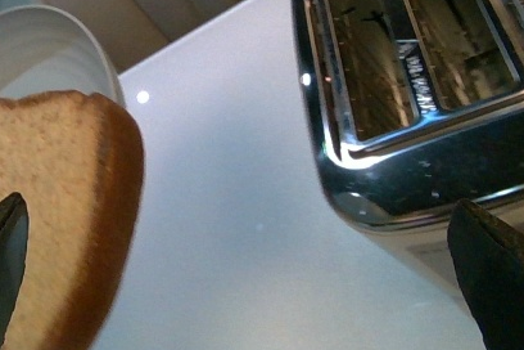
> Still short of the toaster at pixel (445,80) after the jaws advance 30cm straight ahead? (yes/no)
no
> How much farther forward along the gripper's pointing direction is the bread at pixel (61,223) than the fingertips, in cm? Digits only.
5.7
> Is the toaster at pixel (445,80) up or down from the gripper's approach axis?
down
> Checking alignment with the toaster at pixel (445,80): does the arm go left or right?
right
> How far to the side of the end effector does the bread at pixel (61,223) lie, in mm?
left 55
